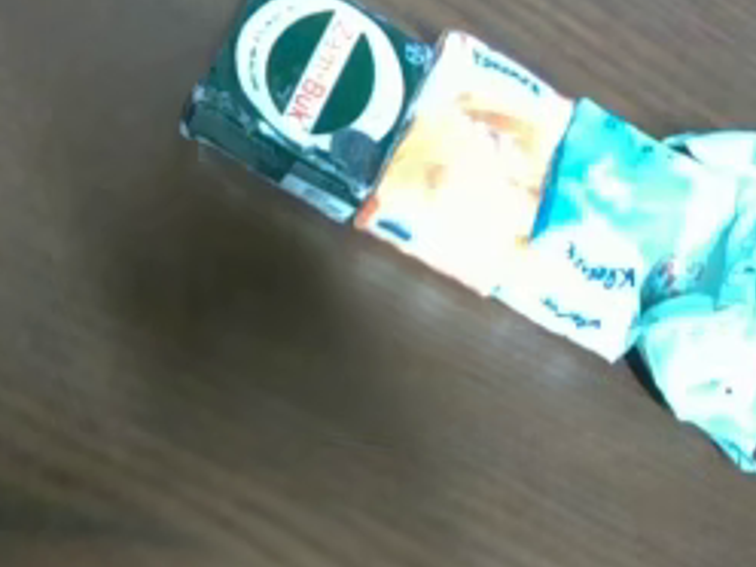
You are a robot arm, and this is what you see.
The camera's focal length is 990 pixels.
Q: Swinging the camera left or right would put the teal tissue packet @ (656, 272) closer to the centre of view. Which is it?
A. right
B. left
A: A
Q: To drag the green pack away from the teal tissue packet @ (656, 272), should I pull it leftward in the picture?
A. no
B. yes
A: B
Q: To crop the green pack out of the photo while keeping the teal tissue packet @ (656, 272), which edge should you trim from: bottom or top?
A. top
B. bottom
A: A
